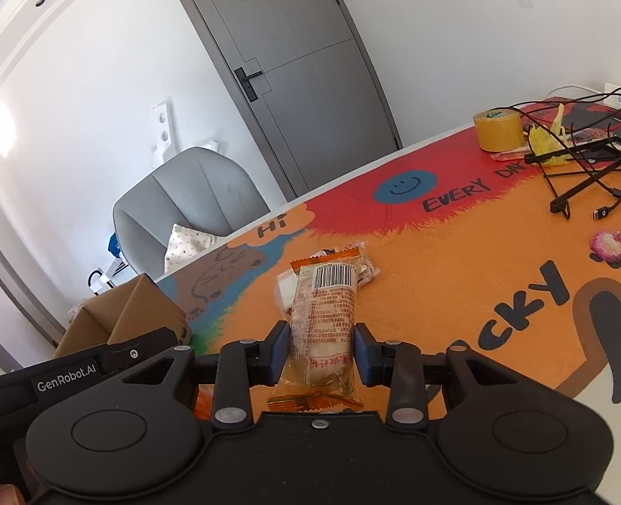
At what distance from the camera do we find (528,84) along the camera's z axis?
1.906ft

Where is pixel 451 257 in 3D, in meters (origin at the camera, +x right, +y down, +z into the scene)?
(0.134, 0.005, 0.266)

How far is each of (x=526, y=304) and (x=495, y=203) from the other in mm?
146

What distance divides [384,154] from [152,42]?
5.617 feet

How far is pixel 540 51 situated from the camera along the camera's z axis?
1.513 ft

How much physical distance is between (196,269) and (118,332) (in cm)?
26.9

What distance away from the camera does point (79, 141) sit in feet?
4.938

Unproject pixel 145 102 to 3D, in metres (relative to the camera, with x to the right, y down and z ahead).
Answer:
(-1.031, -0.933, 1.499)

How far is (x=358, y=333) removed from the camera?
0.394ft

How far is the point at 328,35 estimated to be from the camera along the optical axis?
4.860ft

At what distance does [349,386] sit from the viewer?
0.400ft

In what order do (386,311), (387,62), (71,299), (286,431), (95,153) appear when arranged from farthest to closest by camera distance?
(71,299) → (95,153) → (387,62) → (386,311) → (286,431)

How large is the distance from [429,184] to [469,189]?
0.207 feet

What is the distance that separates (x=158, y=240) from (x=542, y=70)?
1201mm

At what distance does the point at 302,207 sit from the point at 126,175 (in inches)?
70.01

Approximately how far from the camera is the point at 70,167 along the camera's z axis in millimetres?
1573

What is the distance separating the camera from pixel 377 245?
0.330 meters

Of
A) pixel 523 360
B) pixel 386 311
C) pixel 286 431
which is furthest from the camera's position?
pixel 386 311

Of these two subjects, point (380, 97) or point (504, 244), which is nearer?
point (504, 244)

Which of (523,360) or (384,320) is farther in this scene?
(384,320)

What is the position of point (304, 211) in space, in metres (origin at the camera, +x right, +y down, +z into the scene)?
(-0.009, -0.065, 0.478)

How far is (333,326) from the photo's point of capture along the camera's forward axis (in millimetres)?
136

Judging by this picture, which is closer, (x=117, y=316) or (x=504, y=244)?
(x=504, y=244)
